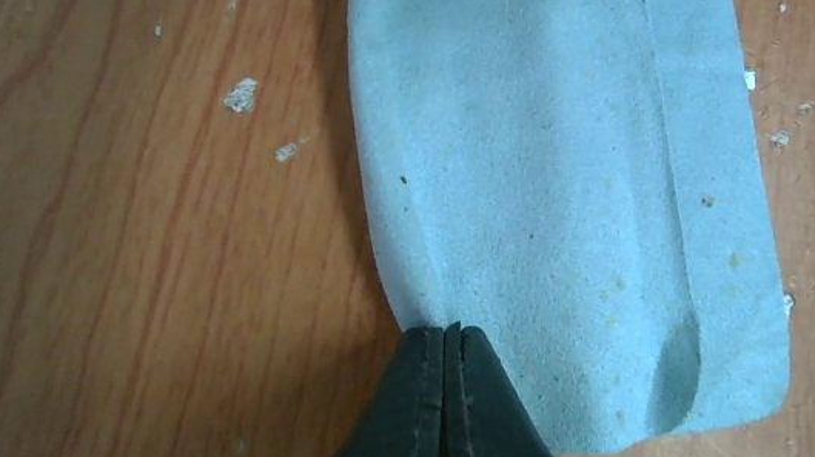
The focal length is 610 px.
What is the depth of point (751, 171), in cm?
10.9
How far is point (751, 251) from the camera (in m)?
0.106
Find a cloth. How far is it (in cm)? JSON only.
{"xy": [558, 159], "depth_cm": 10.2}
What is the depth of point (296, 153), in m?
0.101
